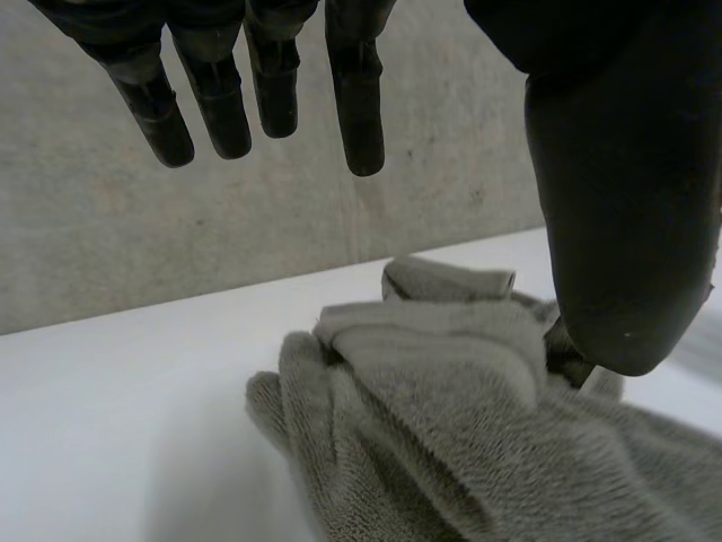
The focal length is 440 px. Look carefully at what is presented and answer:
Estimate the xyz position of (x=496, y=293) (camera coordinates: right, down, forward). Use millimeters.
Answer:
(99, 13, 324)

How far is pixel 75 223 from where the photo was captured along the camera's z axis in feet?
1.751

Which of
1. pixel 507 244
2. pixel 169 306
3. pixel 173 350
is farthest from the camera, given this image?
pixel 507 244

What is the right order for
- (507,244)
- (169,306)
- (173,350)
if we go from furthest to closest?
(507,244) > (169,306) > (173,350)

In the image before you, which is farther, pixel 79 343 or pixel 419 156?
pixel 419 156

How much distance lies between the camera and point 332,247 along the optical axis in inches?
25.49

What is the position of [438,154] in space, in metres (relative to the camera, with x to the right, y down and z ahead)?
(0.113, -0.179, 0.656)

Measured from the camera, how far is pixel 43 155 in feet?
1.653

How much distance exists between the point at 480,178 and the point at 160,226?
1.533ft

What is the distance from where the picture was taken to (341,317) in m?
0.339

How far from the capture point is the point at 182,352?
1.584ft

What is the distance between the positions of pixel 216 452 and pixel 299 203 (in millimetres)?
355

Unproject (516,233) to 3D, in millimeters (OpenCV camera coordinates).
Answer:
(255, -69, 732)

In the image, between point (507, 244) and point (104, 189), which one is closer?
point (104, 189)

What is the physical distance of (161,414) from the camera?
0.396 meters

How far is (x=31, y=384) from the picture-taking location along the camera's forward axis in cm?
44.4

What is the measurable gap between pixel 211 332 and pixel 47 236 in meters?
0.233

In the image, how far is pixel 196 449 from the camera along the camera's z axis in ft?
1.173

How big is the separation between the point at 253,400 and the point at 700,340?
0.488 meters

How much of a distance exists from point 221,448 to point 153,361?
0.163 meters

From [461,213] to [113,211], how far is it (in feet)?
1.607

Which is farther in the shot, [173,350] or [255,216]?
[255,216]

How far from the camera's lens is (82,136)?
510 millimetres
